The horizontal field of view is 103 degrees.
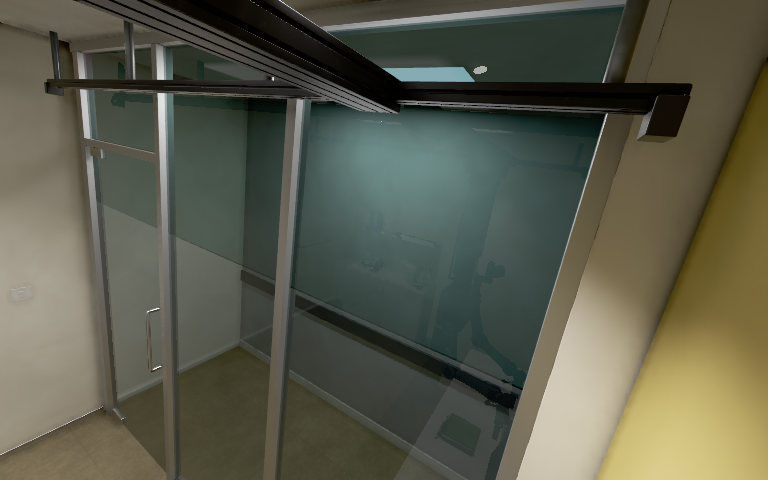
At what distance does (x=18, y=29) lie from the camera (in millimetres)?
1685

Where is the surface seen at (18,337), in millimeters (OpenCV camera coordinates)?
(-2361, 630, 1980)

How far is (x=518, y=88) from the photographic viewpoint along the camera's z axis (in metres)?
0.57

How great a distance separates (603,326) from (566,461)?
0.37m

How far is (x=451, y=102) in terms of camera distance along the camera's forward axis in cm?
64.2

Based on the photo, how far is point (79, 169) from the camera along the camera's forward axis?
6.667 ft

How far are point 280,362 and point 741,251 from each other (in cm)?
136.3

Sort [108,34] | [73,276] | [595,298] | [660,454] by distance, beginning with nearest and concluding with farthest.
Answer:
[660,454] → [595,298] → [108,34] → [73,276]

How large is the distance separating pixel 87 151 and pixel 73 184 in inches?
10.04

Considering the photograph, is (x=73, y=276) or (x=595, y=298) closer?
(x=595, y=298)

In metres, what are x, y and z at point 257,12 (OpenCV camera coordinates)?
(-0.162, -0.291, 0.393)

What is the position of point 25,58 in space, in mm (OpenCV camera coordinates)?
(-2022, -1024, 1729)

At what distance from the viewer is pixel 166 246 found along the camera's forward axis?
1647 mm

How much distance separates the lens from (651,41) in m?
0.57

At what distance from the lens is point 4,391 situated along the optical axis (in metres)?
1.99

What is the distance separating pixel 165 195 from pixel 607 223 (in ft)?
6.11

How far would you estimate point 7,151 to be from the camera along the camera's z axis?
1756 mm

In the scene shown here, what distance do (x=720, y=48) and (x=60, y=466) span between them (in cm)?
366.7

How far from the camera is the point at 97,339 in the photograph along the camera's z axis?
7.718 feet

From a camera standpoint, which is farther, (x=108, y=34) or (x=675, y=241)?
(x=108, y=34)

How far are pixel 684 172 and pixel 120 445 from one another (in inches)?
135.22

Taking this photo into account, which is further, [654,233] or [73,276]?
[73,276]

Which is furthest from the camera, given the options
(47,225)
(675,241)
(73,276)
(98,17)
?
(73,276)
